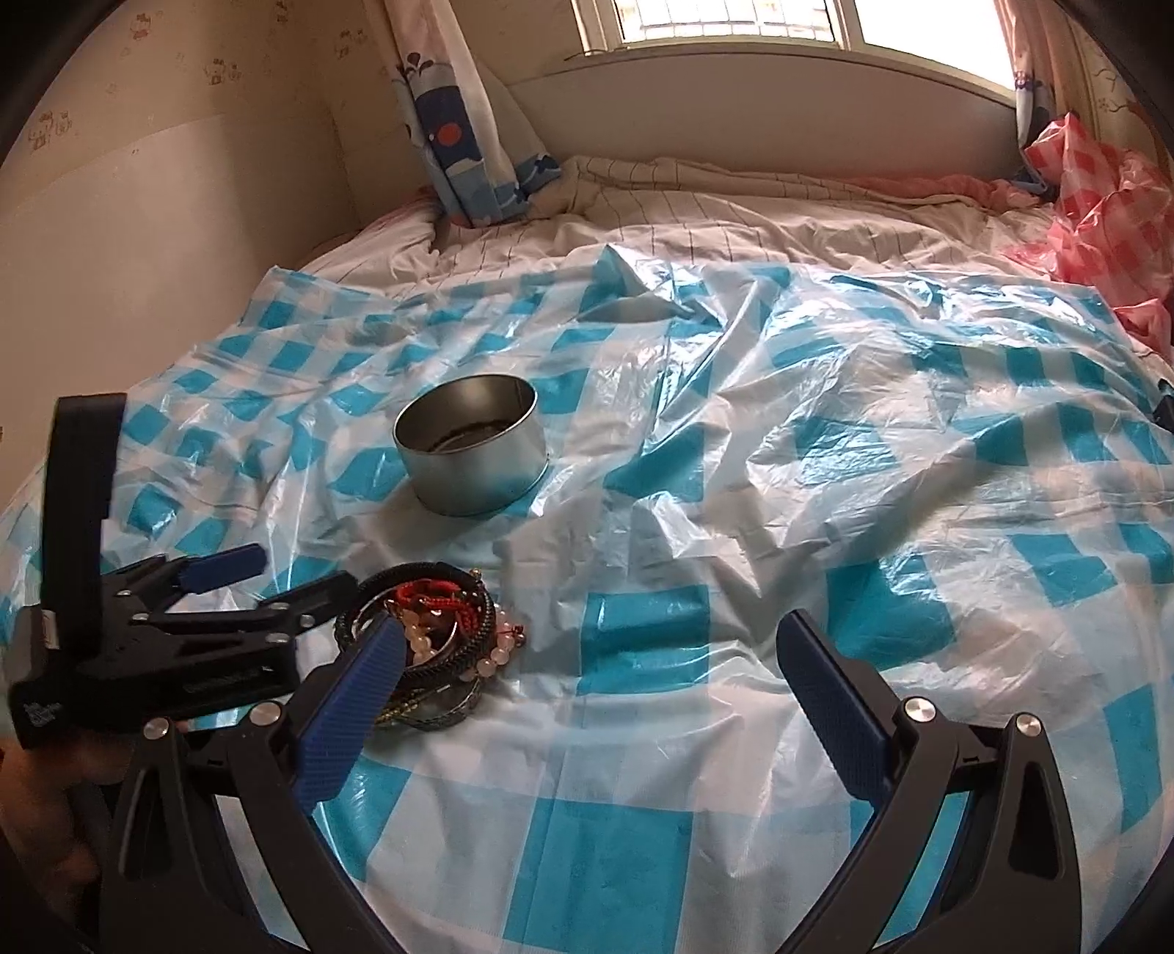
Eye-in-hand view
Input: Any idea how wide the metal tin is?
[A] 0.133 m
[B] 0.088 m
Output: [B] 0.088 m
Input: Based on this photo, what's the distance between the crinkled blue-and-white checked plastic sheet located at (927, 461) and the metal tin located at (483, 415)?
[A] 0.212 m
[B] 0.301 m
Output: [B] 0.301 m
Input: Which object lies further away from the lens, the crinkled blue-and-white checked plastic sheet or the metal tin?
[A] the metal tin
[B] the crinkled blue-and-white checked plastic sheet
Output: [A] the metal tin
